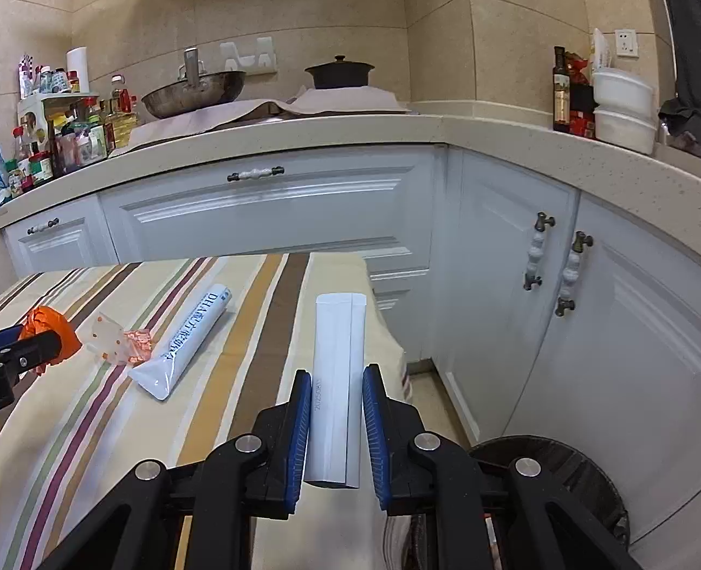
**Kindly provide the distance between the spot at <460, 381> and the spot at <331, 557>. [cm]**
That's roughly 73.0 cm.

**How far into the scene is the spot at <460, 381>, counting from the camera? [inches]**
Around 31.1 in.

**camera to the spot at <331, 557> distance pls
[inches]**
The spot at <331, 557> sits about 5.0 in away.

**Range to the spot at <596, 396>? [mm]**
About 324 mm.

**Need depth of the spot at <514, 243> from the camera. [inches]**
The depth is 19.7 in.

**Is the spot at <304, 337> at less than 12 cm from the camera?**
no

